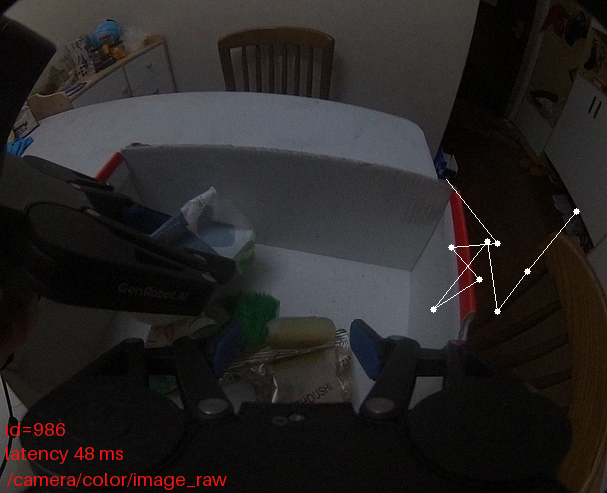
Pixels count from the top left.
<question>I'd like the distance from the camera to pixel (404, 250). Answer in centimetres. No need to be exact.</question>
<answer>Roughly 23 cm.</answer>
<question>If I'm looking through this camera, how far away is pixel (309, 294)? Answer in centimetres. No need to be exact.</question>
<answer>Roughly 25 cm.</answer>
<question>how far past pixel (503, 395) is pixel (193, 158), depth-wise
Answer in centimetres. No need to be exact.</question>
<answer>Roughly 15 cm.</answer>
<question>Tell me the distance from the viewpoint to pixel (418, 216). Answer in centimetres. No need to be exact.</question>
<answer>Roughly 20 cm.</answer>
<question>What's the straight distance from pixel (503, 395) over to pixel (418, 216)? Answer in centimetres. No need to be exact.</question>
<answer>Roughly 17 cm.</answer>
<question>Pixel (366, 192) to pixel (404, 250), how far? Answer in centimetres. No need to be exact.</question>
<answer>Roughly 7 cm.</answer>
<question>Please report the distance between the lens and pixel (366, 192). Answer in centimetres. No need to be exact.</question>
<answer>Roughly 20 cm.</answer>
